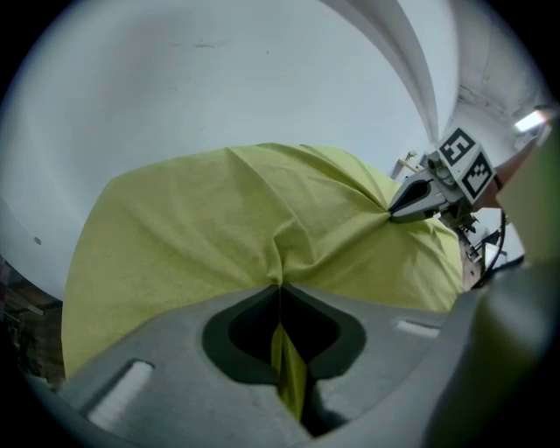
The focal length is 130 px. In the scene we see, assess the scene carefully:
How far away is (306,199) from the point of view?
0.212 metres

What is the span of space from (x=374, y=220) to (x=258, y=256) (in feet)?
0.653

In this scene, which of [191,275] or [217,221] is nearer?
[191,275]

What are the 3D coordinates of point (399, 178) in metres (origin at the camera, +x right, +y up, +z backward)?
(1.687, 0.598, -1.432)

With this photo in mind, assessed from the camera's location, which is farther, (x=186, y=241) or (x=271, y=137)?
(x=271, y=137)

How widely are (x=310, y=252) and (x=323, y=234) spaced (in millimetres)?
35

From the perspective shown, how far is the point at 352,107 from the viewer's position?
0.468 metres

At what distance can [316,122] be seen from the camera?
1.513 feet

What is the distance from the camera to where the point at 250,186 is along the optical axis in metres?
0.214

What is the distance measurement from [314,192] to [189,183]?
0.220 m

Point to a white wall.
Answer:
(219,79)

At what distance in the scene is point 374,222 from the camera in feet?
0.642

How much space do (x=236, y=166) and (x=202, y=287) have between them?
22.4 cm

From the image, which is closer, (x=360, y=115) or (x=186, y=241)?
(x=186, y=241)

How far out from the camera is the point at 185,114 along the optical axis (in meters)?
0.255

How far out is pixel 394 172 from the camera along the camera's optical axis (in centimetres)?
133.0

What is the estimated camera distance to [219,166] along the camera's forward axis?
243mm

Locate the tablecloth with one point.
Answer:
(219, 227)

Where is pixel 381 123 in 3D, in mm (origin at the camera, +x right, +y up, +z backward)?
(679, 653, -630)
